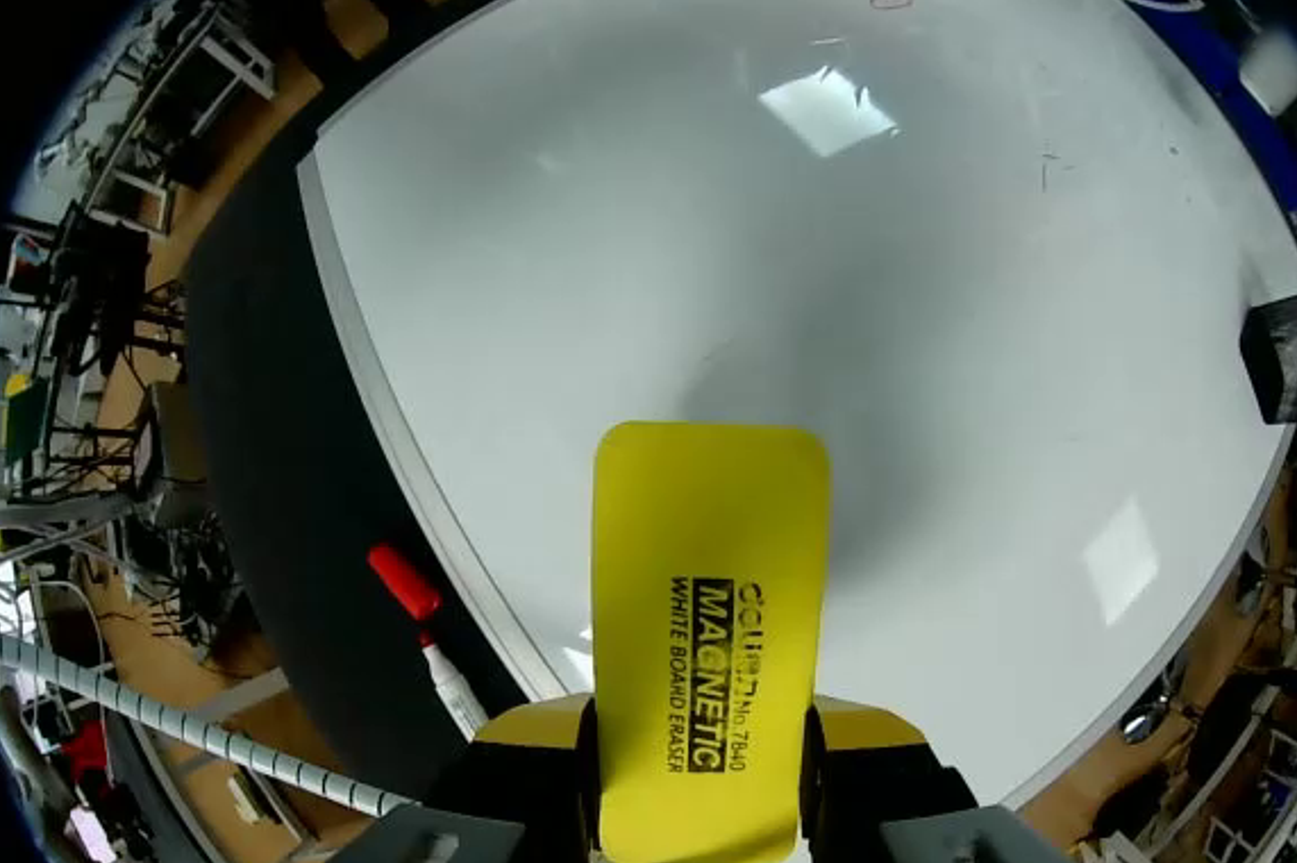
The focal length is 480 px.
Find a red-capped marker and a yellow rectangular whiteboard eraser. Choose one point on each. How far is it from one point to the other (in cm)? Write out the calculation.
Red-capped marker: at (419, 602), depth ≈ 17.8 cm
Yellow rectangular whiteboard eraser: at (709, 623), depth ≈ 8.7 cm
Difference across the image ≈ 12.5 cm
Depth difference = 17.8 − 8.7 = 9.1 cm
Distance = √(difference across the image² + depth difference²) = √(12.5² + 9.1²) = 15.5 cm
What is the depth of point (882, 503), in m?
0.17
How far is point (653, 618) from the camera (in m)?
0.09
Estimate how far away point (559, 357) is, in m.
0.17
